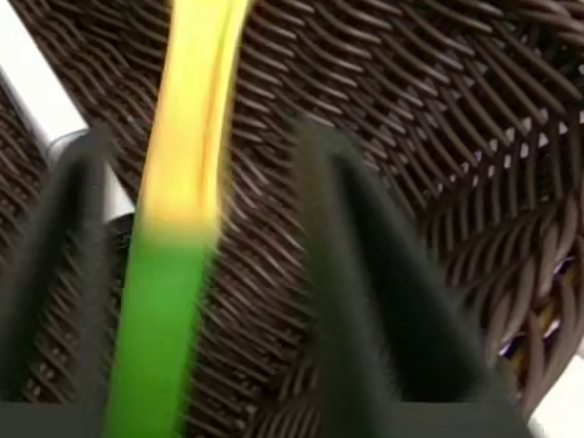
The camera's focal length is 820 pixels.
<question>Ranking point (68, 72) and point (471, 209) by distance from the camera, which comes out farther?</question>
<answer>It's point (68, 72).</answer>
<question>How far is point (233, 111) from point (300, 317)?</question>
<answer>About 77 millimeters.</answer>
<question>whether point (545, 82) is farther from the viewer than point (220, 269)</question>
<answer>no</answer>
